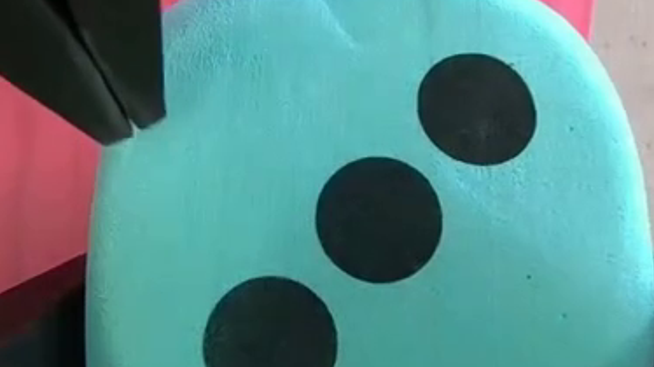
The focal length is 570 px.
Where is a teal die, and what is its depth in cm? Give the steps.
Location: (369, 224)
Opposite edges: (93, 227), (647, 227)
Size in pixels = 647 - 93 = 554 px
Actual size ~ 7.5 cm
Depth = focal length * actual size / size in pixels = 570 * 7.5 / 554 = 7.7 cm
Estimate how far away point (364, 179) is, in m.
0.077
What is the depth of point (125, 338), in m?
0.073
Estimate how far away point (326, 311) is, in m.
0.075
